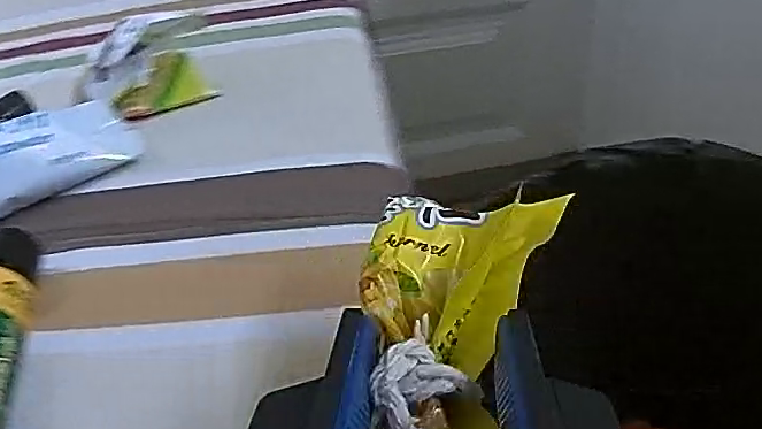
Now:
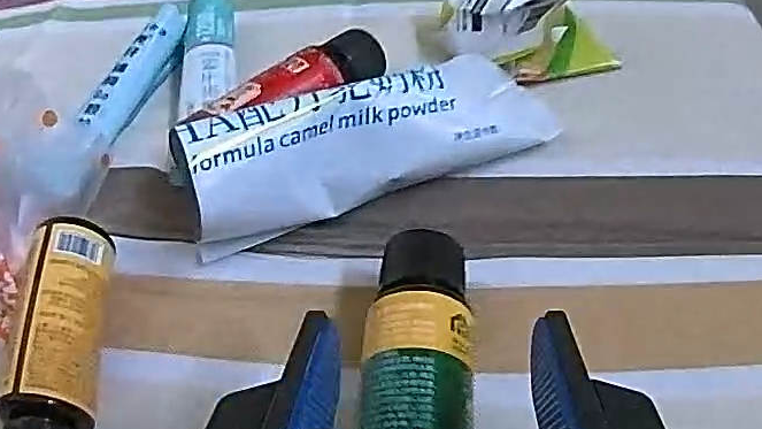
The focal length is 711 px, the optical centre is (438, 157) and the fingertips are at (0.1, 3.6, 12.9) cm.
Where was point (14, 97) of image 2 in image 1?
out of view
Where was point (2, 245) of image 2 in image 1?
out of view
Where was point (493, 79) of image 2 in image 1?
[104, 117]
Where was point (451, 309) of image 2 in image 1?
[4, 276]
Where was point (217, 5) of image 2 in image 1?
out of view
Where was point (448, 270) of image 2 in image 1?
[17, 254]
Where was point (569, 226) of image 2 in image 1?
[132, 222]
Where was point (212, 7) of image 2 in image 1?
out of view
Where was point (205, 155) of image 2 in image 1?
out of view
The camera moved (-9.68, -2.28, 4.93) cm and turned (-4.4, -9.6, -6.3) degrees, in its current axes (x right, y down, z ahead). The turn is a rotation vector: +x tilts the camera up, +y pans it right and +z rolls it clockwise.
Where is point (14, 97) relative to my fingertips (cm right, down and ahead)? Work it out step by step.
Same point in image 1: out of view, so can't triangulate
Estimated depth: about 15.8 cm
Right of the camera: about -10.8 cm
Down from the camera: about -1.5 cm
Offset = (right, down, depth) - fingertips = (-10.8, -1.5, 15.8) - (0.1, 3.6, 12.9) = (-10.9, -5.1, 2.9) cm
Between the fingers? no
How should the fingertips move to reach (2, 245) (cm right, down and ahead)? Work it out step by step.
Same point in image 1: out of view, so can't triangulate
Estimated depth: about 15.7 cm
Right of the camera: about -11.2 cm
Down from the camera: about 2.3 cm
Offset = (right, down, depth) - fingertips = (-11.2, 2.3, 15.7) - (0.1, 3.6, 12.9) = (-11.3, -1.3, 2.8) cm
Between the fingers? no
